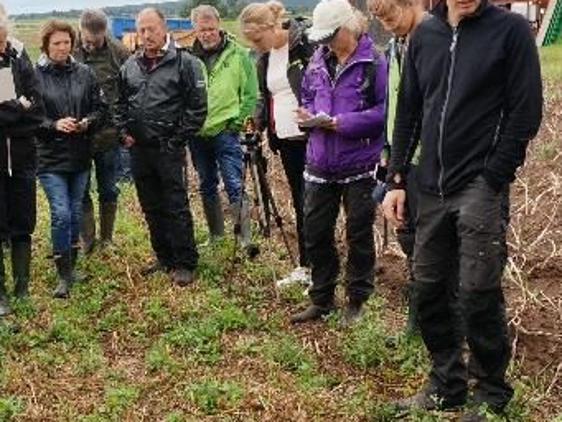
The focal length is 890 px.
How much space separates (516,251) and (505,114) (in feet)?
9.71

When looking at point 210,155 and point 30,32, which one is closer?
point 210,155

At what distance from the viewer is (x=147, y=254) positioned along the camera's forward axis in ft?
28.6

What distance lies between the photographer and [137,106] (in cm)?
785

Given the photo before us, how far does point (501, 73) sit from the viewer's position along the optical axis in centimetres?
455

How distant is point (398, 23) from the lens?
5.45 m

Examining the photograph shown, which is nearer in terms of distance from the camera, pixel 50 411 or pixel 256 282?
pixel 50 411

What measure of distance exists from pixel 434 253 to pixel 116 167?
206 inches

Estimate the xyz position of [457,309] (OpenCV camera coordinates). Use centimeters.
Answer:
(100, 56, 513)

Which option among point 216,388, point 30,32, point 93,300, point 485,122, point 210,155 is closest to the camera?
point 485,122

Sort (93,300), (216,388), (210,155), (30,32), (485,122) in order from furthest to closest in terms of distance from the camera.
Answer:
(30,32), (210,155), (93,300), (216,388), (485,122)

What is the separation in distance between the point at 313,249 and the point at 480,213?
7.33ft

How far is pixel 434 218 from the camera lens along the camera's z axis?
15.8ft

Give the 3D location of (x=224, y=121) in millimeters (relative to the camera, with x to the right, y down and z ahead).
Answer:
(-526, -833, 8241)

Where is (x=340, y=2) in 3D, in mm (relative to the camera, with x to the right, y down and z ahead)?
(404, -1435, 6142)

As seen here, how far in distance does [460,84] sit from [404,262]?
321 centimetres

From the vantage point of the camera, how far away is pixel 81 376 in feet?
19.1

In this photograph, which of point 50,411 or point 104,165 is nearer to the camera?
point 50,411

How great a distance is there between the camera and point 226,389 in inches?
215

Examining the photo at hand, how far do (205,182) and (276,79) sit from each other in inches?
65.5

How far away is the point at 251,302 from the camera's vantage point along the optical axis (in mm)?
7154

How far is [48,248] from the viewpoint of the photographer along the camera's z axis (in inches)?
357

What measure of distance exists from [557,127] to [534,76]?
914cm
